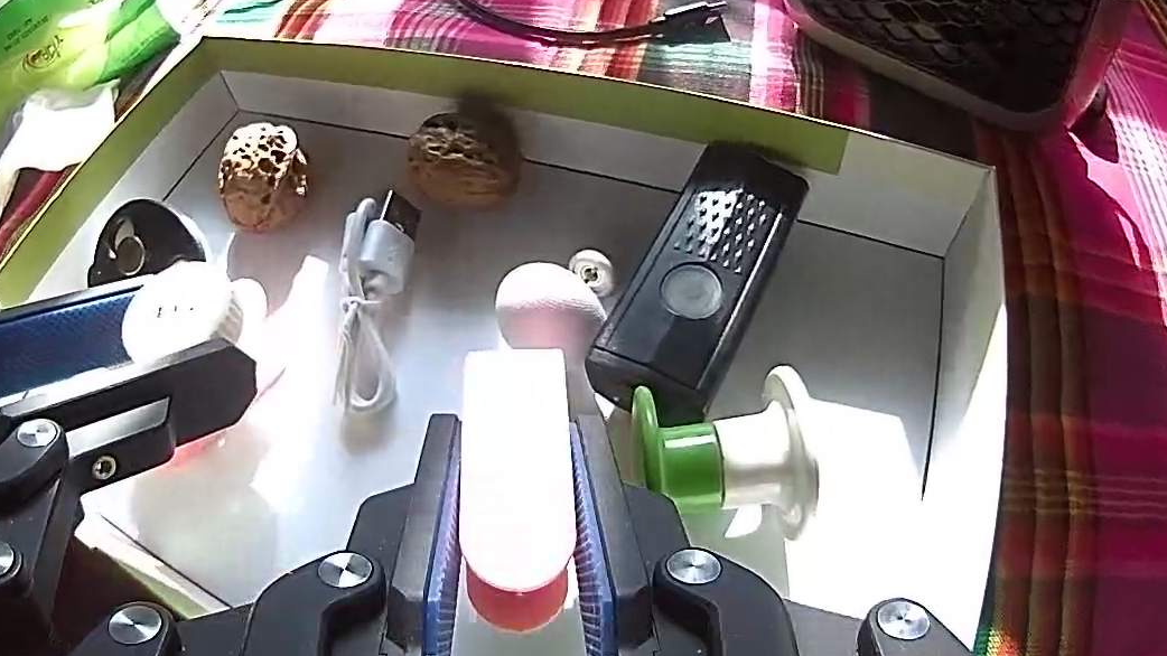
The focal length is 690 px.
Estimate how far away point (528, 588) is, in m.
0.09
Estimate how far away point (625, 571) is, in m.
0.08
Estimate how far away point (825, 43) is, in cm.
20.2
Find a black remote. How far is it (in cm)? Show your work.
Pixel: (678, 322)
Edges: (644, 258), (754, 311)
Size in pixels = √((754 - 644)² + (311 - 258)²) = 122 px
True size ≈ 2.6 cm
Depth = focal length · true size / size in pixels = 690 · 2.6 / 122 = 14.7 cm
